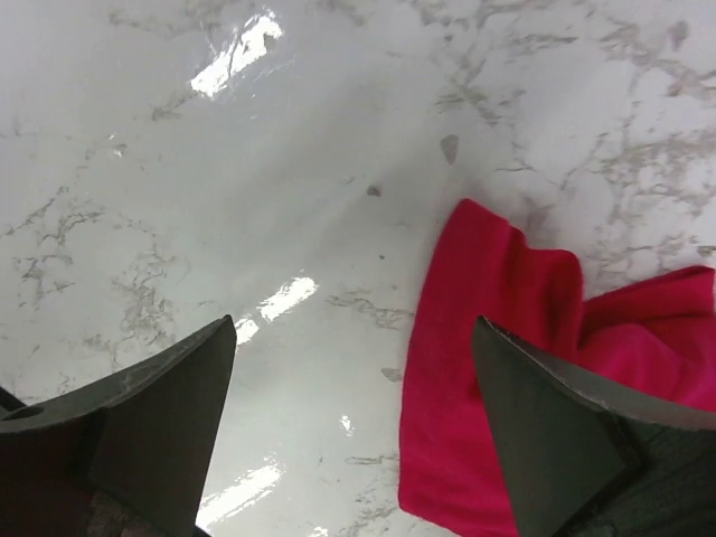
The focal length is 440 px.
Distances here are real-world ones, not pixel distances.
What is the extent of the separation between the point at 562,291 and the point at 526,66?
0.09 metres

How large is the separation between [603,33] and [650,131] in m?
0.04

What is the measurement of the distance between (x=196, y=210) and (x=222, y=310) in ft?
0.14

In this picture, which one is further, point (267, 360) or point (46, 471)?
point (267, 360)

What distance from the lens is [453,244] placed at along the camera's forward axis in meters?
0.18

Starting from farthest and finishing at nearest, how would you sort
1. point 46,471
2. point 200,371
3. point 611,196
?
1. point 611,196
2. point 200,371
3. point 46,471

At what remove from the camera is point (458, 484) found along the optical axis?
0.689 feet

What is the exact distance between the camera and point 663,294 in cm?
19.2

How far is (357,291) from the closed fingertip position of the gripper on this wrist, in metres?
0.04

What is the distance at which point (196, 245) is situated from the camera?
0.572 feet

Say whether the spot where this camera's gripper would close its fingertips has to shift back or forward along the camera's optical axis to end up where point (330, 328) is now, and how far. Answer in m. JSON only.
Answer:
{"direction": "forward", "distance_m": 0.044}

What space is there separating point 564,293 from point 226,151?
0.459 ft

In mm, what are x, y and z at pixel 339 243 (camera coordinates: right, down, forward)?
(-7, -11, 178)

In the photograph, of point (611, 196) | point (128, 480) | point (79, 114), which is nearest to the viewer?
point (128, 480)

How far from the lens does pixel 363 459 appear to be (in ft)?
0.73

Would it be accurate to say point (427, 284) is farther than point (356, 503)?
No

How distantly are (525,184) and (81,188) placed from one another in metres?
0.17

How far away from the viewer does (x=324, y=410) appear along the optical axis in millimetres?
210

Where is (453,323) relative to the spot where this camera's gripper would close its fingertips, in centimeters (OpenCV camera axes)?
(4.3, 0.2, 3.5)

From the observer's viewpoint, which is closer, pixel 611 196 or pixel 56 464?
pixel 56 464

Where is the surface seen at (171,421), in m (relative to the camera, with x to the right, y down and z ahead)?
(-0.042, 0.035, 0.100)

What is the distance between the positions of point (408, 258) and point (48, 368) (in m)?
0.17

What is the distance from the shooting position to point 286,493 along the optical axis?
22.9 centimetres

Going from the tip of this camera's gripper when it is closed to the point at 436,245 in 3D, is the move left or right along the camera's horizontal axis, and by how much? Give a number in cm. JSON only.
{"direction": "right", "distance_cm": 3.5}

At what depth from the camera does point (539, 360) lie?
103mm

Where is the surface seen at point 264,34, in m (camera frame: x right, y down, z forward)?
(-0.031, -0.080, 0.148)

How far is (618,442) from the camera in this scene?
0.07m
